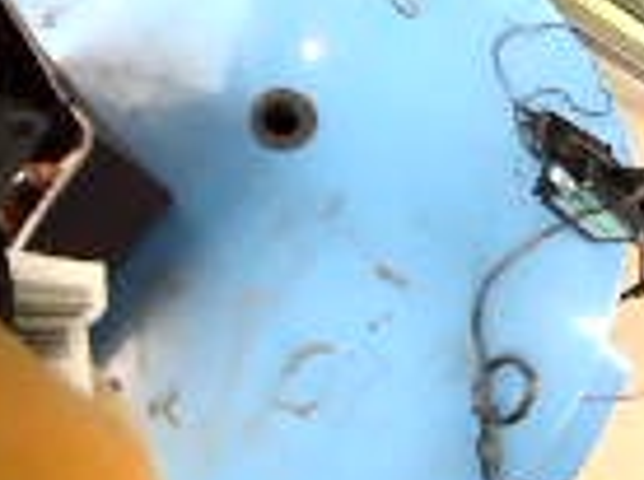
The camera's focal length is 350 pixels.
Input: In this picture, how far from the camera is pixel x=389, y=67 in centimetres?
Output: approximately 38.6 cm
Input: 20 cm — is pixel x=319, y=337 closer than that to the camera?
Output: no
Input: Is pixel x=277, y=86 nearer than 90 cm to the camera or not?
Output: yes
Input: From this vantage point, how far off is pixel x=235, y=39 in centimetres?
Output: approximately 37.4 cm
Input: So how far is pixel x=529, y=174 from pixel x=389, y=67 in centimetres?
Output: approximately 22.7 cm
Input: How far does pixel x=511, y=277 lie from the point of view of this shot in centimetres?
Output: approximately 38.5 cm
